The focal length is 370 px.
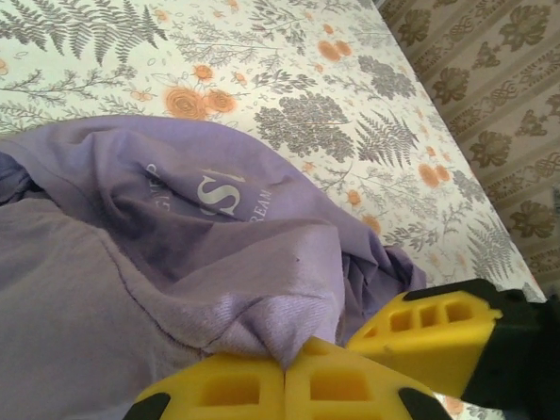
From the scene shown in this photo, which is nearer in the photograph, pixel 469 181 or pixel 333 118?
pixel 333 118

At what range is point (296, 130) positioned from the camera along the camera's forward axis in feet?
1.43

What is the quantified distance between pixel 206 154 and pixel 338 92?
26.8cm

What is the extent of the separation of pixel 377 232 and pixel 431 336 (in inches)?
11.35

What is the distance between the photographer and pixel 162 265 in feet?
0.79

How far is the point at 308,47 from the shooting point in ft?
1.73

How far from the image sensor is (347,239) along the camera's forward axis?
1.047 feet

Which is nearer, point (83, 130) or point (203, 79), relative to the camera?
point (83, 130)

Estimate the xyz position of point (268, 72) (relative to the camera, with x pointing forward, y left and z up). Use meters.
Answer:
(0.455, 0.015, 0.170)

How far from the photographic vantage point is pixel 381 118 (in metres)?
0.55

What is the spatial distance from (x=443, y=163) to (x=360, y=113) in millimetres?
171

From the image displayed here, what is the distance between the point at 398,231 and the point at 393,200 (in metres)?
0.04

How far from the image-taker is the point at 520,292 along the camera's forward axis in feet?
0.51

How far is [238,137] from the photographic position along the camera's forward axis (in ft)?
1.15

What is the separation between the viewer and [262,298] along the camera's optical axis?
0.08m

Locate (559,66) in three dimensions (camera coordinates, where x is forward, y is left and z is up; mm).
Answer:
(557, -423, 218)

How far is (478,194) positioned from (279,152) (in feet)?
1.25

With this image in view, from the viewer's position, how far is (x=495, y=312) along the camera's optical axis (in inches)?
5.83

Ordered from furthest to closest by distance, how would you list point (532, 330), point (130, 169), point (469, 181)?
point (469, 181) > point (130, 169) > point (532, 330)

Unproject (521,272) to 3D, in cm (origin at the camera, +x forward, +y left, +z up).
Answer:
(56.6, -37.5, -9.7)

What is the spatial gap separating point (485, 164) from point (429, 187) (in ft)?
0.69

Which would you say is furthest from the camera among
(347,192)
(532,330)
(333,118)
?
(333,118)

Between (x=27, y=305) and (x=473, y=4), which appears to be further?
(x=473, y=4)
